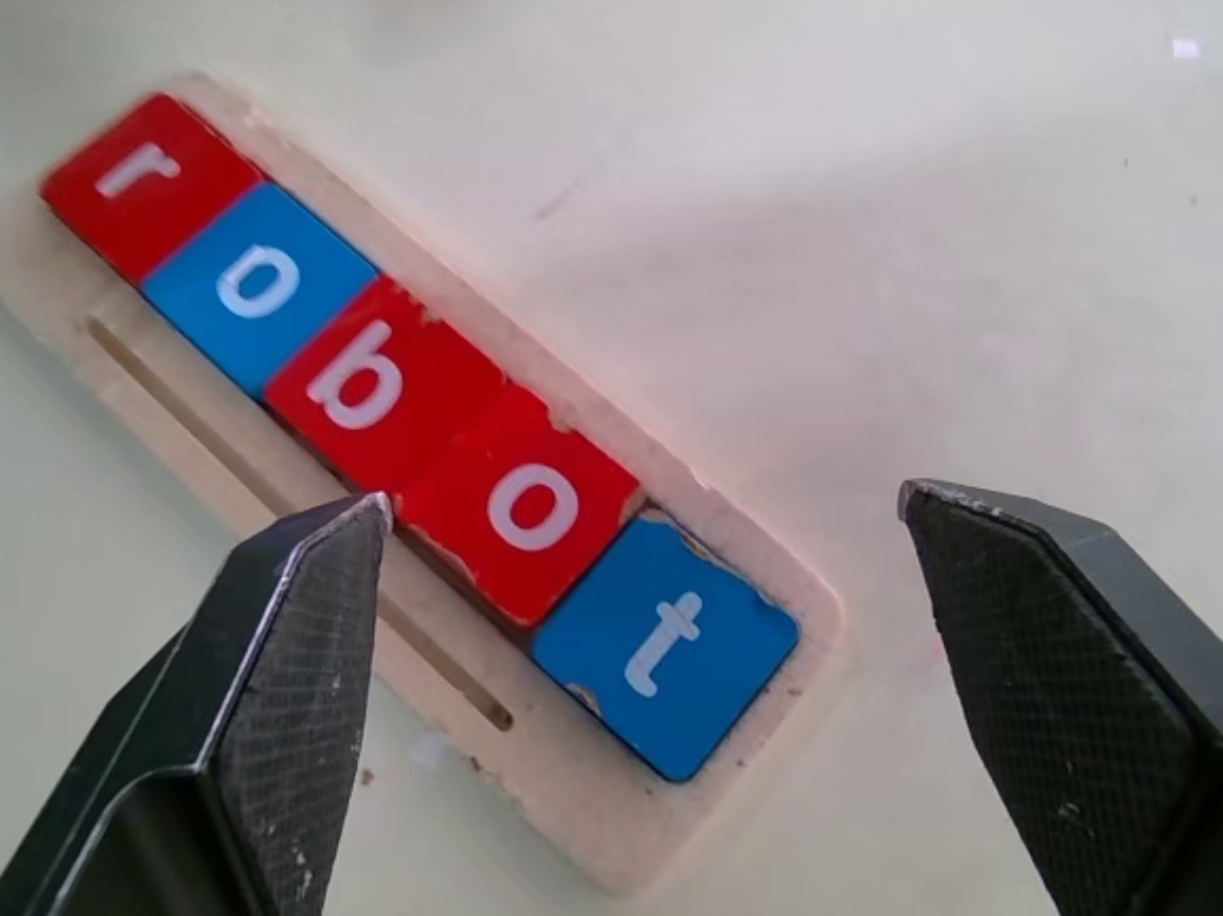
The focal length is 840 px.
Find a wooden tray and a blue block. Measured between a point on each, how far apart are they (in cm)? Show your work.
Wooden tray: pixel (570, 779), depth ≈ 13.3 cm
Blue block: pixel (665, 642), depth ≈ 13.2 cm
Gap across the image ≈ 2.7 cm
Depth gap = 13.3 - 13.2 = 0.1 cm
Straight-line distance = sqrt(gap across the image^2 + depth gap^2) = sqrt(2.7^2 + 0.1^2) = 2.7 cm
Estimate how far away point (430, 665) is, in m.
0.138
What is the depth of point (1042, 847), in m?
0.075
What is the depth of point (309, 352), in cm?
14.9
